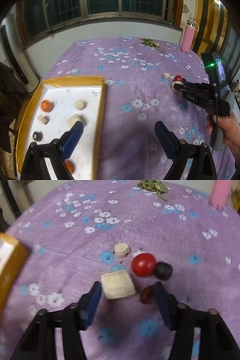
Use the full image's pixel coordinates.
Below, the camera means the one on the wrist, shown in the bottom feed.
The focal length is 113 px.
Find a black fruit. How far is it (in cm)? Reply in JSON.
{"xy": [164, 270], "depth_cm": 13.3}
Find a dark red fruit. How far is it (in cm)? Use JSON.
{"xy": [146, 294], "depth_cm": 11.9}
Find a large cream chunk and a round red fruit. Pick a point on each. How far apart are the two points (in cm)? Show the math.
Large cream chunk: pixel (117, 287), depth ≈ 11.2 cm
Round red fruit: pixel (143, 264), depth ≈ 12.9 cm
Difference across the image ≈ 3.6 cm
Depth difference = 12.9 − 11.2 = 1.7 cm
Total distance = √(difference across the image² + depth difference²) = √(3.6² + 1.7²) = 4.0 cm
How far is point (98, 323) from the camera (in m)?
0.110
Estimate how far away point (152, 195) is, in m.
0.301
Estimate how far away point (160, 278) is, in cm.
13.8
